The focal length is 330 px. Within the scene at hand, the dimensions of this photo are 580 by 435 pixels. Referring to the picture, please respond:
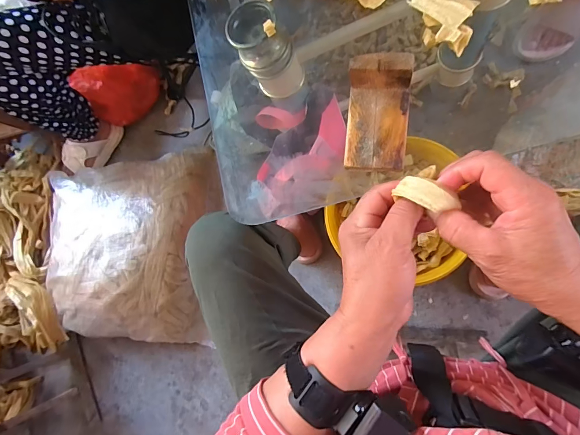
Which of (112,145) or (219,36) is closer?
(219,36)

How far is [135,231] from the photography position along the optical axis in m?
0.768

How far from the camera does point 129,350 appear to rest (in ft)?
2.989

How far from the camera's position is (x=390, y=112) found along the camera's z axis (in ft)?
1.145

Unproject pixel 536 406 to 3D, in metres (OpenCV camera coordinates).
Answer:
(0.208, 0.159, 0.285)

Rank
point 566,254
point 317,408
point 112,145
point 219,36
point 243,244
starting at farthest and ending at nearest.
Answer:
point 112,145
point 219,36
point 243,244
point 317,408
point 566,254

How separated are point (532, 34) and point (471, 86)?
0.153 metres

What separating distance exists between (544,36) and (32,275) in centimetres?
135.8

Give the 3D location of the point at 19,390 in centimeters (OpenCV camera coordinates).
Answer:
(-74.7, 47.6, 93.4)

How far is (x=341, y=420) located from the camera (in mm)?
264

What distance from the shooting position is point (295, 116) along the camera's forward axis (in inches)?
24.65

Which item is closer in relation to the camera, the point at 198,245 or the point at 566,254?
the point at 566,254

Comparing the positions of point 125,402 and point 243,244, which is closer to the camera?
point 243,244

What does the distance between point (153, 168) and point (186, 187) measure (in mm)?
117

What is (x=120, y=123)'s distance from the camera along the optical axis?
0.995 meters

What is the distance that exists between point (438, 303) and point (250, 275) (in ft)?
1.766

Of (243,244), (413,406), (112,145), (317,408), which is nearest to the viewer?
(317,408)

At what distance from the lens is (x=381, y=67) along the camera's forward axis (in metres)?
0.318

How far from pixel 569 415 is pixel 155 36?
0.830 meters

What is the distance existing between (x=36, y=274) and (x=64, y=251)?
0.630 feet

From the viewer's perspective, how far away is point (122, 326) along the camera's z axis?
794mm

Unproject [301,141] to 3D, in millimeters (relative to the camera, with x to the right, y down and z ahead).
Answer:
(24, -162, 700)

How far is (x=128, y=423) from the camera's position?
0.903 m
